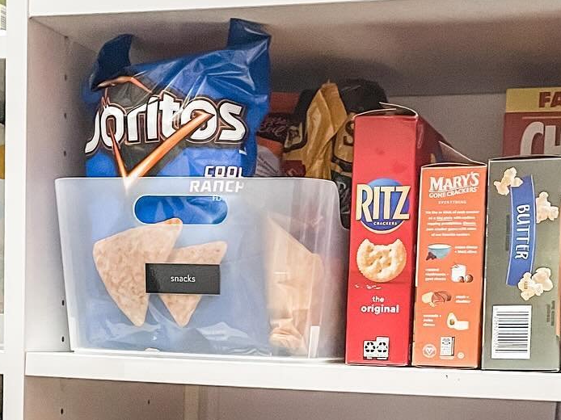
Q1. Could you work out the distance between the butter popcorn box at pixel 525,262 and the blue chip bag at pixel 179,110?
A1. About 0.3 m

